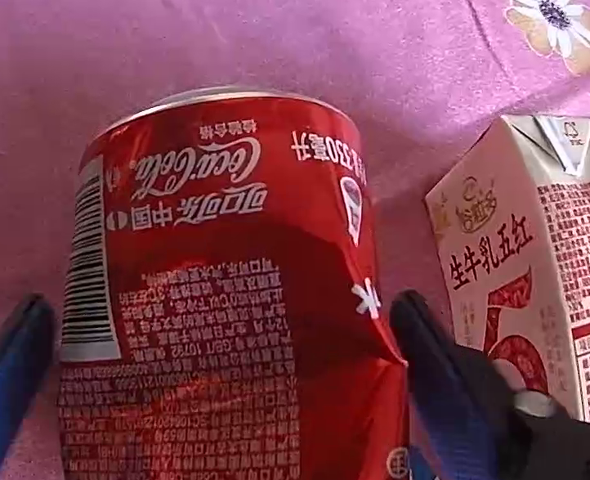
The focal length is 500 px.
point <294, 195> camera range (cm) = 8.2
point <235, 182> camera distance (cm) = 8.1
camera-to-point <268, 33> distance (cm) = 16.4
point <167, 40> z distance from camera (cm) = 15.5
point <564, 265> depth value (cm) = 9.9
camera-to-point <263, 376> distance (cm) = 7.5
